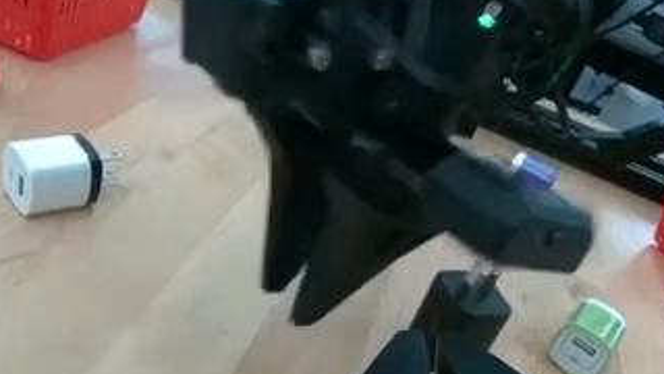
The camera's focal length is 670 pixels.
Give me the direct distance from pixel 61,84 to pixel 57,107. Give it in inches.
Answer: 1.3
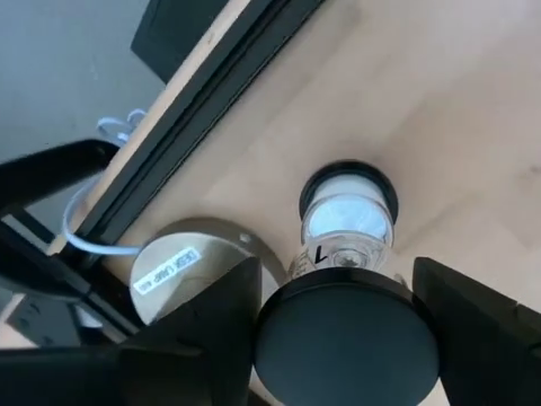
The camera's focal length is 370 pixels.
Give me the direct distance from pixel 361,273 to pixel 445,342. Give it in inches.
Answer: 1.1
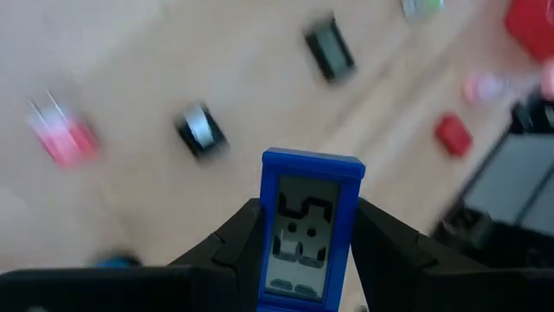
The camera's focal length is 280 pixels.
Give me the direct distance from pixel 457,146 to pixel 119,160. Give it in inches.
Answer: 16.1
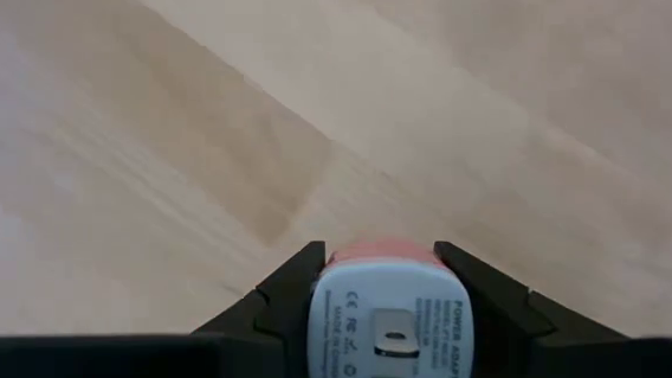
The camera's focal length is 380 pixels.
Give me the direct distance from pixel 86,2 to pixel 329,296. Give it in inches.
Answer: 7.2
